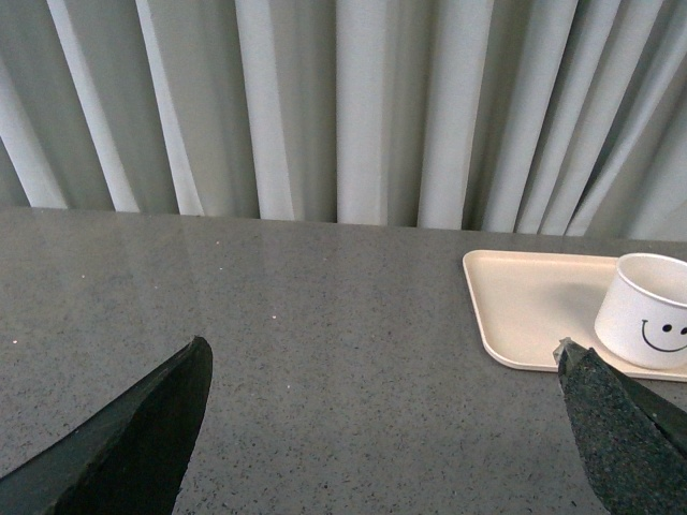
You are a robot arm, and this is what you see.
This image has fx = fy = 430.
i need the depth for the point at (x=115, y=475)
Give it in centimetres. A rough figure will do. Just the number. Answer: 6
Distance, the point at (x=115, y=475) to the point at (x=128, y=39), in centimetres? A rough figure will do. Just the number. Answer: 68
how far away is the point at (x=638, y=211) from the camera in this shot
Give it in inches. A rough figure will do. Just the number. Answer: 26
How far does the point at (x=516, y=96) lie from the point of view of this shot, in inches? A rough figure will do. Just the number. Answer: 23
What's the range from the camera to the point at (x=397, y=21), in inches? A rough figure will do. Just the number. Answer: 21
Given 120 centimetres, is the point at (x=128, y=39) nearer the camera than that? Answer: Yes
